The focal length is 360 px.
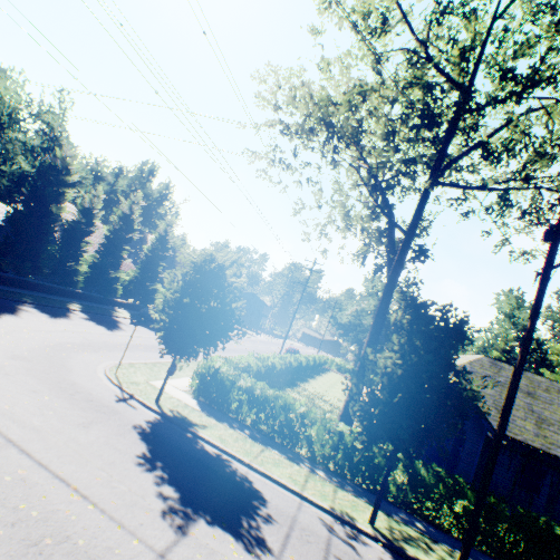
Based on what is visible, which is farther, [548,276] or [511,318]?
[511,318]

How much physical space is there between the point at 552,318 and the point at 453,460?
2464 inches

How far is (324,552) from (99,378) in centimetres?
947

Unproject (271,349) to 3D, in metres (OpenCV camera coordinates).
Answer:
(-1.59, 11.01, 57.60)

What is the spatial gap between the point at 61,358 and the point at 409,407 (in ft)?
41.6

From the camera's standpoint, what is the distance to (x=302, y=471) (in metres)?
12.9

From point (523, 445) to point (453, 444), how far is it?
12.1 ft

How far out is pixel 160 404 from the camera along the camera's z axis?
13197 mm

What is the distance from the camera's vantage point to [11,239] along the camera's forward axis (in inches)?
879

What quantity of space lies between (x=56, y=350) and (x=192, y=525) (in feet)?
33.8

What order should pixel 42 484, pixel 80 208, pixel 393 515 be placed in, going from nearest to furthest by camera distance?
pixel 42 484
pixel 393 515
pixel 80 208

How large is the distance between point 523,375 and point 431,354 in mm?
20329

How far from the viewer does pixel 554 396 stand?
82.5ft

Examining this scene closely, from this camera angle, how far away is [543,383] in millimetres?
26102

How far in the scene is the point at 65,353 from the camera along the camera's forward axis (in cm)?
1447

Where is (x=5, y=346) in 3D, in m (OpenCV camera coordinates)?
(-10.10, 2.43, 12.38)

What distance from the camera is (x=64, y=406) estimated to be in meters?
10.0

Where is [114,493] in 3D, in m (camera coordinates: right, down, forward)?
(-3.48, 4.44, 7.39)

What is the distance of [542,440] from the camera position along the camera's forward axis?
22.0 metres

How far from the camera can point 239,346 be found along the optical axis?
143 feet

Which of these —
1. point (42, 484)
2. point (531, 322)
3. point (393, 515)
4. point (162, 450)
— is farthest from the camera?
point (393, 515)

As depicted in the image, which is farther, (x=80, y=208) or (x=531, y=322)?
(x=80, y=208)
